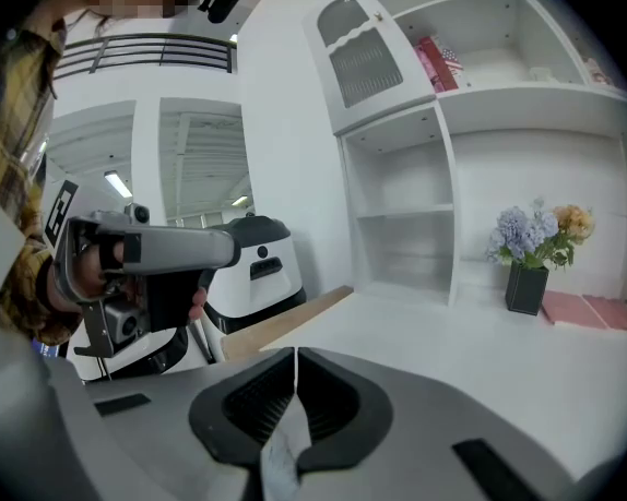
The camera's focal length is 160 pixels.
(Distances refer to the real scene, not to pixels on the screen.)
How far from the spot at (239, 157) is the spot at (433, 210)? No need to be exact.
131 inches
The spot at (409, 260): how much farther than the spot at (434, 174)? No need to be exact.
5 inches
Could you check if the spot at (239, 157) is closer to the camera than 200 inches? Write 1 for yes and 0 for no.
1
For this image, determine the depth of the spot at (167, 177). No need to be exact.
92 inches
